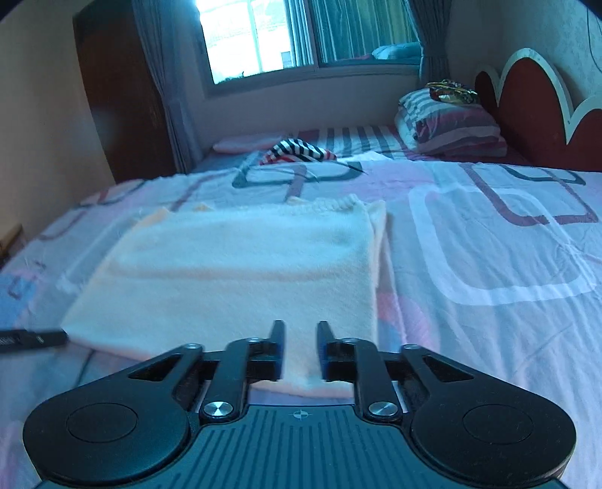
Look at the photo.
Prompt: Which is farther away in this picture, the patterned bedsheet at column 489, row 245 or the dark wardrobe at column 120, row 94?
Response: The dark wardrobe.

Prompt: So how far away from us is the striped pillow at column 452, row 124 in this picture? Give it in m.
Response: 1.114 m.

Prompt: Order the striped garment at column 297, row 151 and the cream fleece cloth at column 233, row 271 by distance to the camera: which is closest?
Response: The cream fleece cloth.

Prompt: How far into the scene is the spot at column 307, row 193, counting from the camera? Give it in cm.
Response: 45.4 cm.

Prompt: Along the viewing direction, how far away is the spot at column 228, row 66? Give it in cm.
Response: 186.8 cm.

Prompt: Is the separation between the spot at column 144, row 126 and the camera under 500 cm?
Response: Yes.

